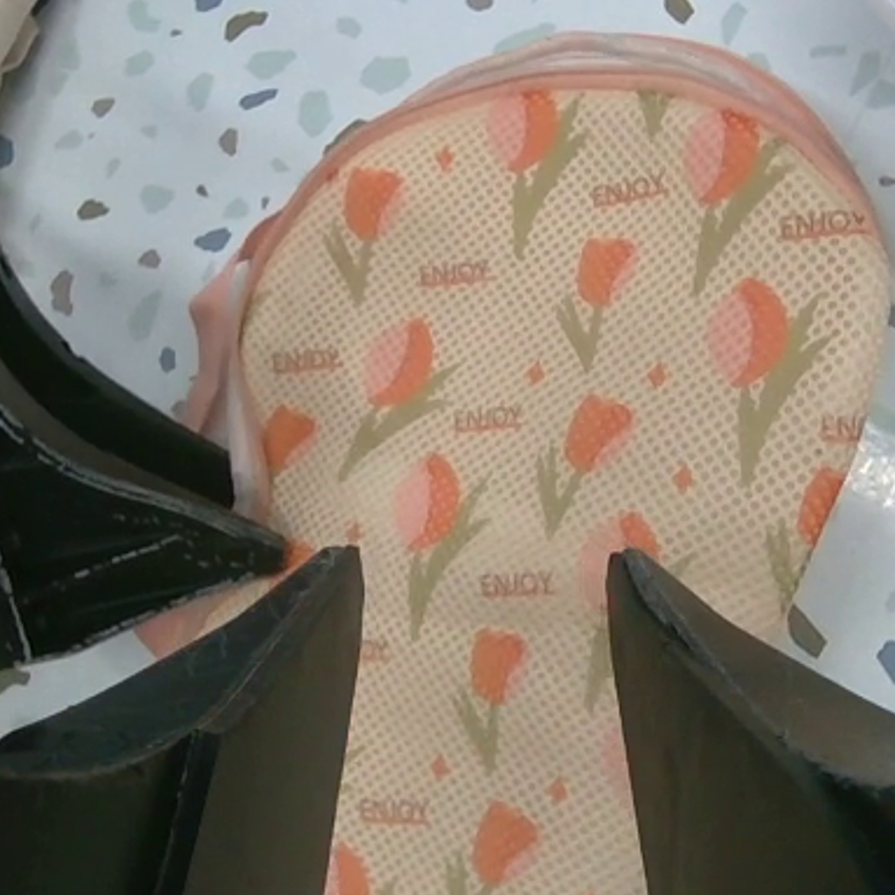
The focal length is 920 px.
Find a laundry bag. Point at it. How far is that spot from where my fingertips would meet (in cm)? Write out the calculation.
Where the fingertips would meet: pixel (479, 569), depth ≈ 14.9 cm
Laundry bag: pixel (554, 325), depth ≈ 27.1 cm
Forward = object depth − fingertip depth = 27.1 − 14.9 = 12.2 cm
Right of the fingertips ≈ 2.1 cm
Down from the fingertips ≈ -5.7 cm
Straight-line distance = √(forward² + right² + down²) = √(12.2² + 2.1² + (-5.7)²) = 13.6 cm
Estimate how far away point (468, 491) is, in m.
0.271
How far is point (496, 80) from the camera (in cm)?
28.2
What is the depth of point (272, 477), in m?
0.291
